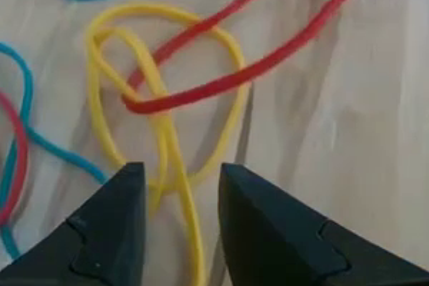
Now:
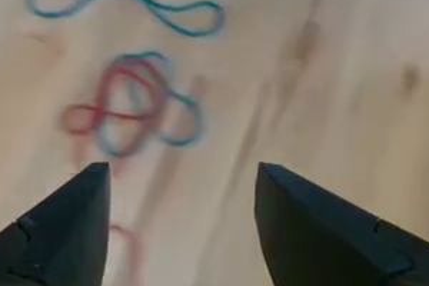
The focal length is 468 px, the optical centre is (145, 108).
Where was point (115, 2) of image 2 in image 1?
out of view
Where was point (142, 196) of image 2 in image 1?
out of view
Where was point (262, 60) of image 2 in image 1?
[236, 47]
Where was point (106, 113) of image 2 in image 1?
out of view
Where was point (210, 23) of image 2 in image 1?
out of view
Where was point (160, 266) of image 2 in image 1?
out of view
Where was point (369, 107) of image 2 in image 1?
out of view
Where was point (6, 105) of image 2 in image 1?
out of view
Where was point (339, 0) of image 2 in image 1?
out of view
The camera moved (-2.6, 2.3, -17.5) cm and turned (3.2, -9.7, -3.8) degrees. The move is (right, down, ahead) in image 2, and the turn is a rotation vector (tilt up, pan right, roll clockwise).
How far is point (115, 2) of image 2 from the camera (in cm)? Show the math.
In image 1: out of view, so can't triangulate
Depth by eye ≈ 33.5 cm
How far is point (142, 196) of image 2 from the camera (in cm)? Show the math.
In image 1: out of view, so can't triangulate
Depth by eye ≈ 27.8 cm
